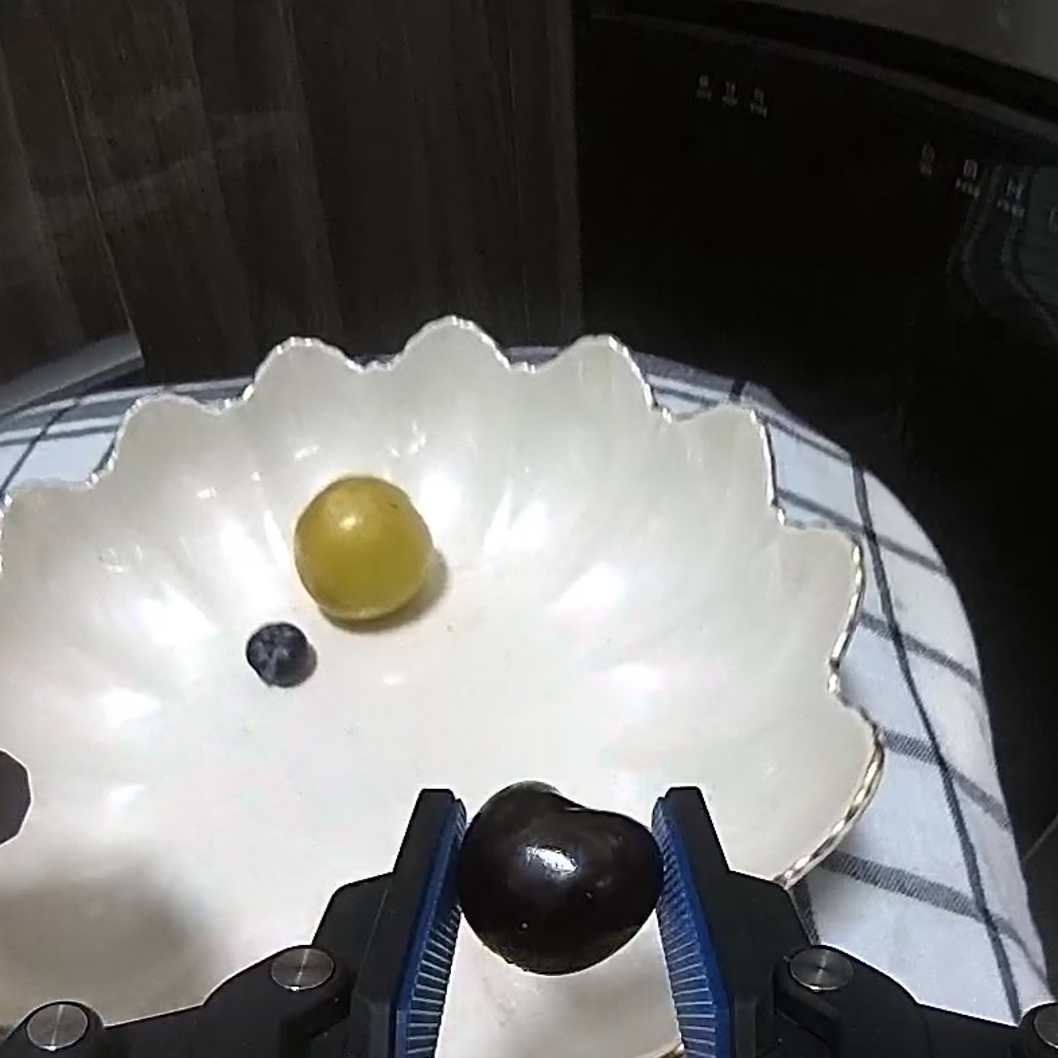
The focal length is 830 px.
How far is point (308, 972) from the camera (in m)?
0.07
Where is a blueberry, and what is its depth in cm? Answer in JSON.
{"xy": [279, 649], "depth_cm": 26.7}
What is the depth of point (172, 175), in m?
0.54
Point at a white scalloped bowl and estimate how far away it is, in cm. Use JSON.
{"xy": [630, 625], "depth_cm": 27.4}
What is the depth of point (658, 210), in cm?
60.4
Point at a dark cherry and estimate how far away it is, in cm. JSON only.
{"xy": [556, 886], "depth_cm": 10.4}
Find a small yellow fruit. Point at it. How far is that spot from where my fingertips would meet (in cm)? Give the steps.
Where the fingertips would meet: at (561, 818), depth ≈ 12.9 cm
Small yellow fruit: at (361, 545), depth ≈ 26.7 cm
Ahead = object depth - fingertip depth = 26.7 - 12.9 = 13.8 cm
Right of the fingertips ≈ -6.5 cm
Down from the fingertips ≈ -5.1 cm
Distance = sqrt(ahead^2 + right^2 + down^2) = sqrt(13.8^2 + (-6.5)^2 + (-5.1)^2) = 16.1 cm
